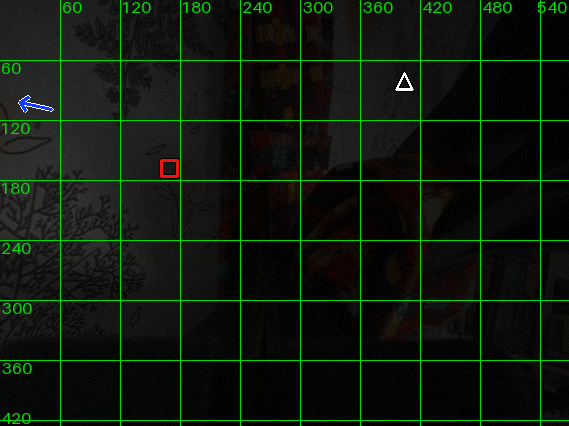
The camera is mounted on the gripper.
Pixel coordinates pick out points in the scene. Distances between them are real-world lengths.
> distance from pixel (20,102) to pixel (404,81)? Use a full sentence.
Measured in 3D, the distance from pixel (20,102) to pixel (404,81) is 277 mm.
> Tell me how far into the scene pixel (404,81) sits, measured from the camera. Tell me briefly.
Pixel (404,81) is at a depth of 296 mm.
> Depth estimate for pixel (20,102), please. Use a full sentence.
Seen from the camera, pixel (20,102) lies at a depth of 73 mm.
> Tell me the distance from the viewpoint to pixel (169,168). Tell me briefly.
The camera is separated from pixel (169,168) by 108 mm.
